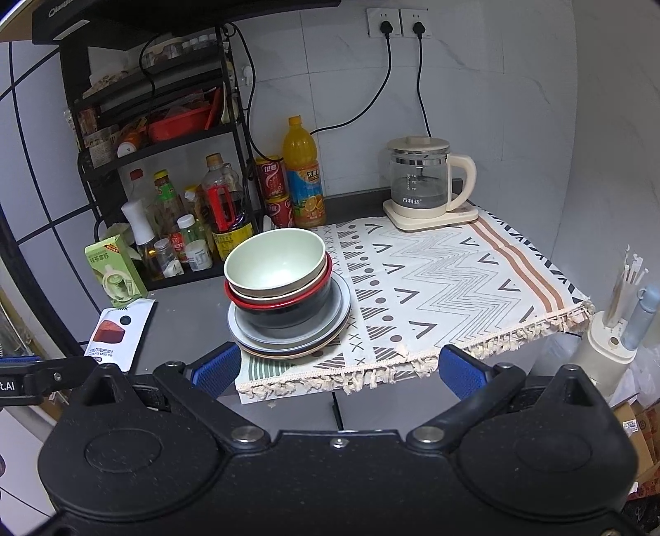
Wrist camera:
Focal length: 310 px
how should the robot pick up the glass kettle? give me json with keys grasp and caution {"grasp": "close the jaws around the cream handle on the right side and lift it straight up", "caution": "the glass could break or be hot, so move slowly and keep it level"}
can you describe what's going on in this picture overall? a dark gripper with blue pads reaches toward a grey counter holding a stack of bowls and plates and a glass kettle on a patterned, fringed cloth. to the left there's a black rack full of bottles and jars, with a bottle of orange drink and some red cans beside it. the walls behind are pale tile with two plugs in the sockets.
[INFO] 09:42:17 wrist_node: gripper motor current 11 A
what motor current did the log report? 11 A
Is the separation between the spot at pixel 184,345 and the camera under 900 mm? yes
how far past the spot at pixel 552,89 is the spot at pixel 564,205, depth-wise roughly 294 mm
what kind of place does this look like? a kitchen counter in a corner
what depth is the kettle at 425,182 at roughly 666 mm
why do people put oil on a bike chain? oil cuts friction and wear between the links and helps keep rust away.
